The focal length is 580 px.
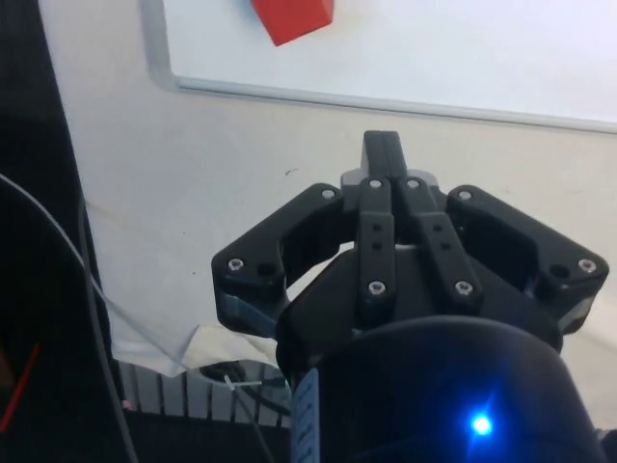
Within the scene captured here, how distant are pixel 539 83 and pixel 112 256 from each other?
516mm

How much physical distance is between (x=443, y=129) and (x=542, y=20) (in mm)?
127

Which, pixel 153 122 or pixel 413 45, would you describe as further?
pixel 153 122

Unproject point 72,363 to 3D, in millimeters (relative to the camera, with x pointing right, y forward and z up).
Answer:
(-428, 1066, -218)

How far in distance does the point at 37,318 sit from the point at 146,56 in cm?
74.3

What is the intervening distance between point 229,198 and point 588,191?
37.7cm

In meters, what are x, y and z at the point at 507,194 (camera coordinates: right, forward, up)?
(0.206, 0.617, 0.050)

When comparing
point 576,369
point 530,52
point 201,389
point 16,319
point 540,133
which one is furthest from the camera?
point 16,319

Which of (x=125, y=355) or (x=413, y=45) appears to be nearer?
(x=413, y=45)

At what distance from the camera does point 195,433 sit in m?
1.008

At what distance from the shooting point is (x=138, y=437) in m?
0.991

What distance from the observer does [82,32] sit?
51.8cm

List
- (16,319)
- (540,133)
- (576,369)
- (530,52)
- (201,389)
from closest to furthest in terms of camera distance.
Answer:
(530,52) < (540,133) < (576,369) < (201,389) < (16,319)

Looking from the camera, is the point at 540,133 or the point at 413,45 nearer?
the point at 413,45

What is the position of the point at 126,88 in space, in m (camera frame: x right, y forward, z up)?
(-0.173, 0.556, 0.145)

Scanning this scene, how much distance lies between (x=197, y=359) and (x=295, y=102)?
1.482 ft

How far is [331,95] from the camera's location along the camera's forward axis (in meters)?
0.542

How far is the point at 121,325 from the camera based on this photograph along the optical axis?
0.832m

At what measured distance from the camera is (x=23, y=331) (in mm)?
1085

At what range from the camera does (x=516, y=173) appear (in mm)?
597

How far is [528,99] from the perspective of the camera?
20.99 inches

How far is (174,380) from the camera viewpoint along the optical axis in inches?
36.95

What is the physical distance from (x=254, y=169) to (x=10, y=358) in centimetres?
69.0
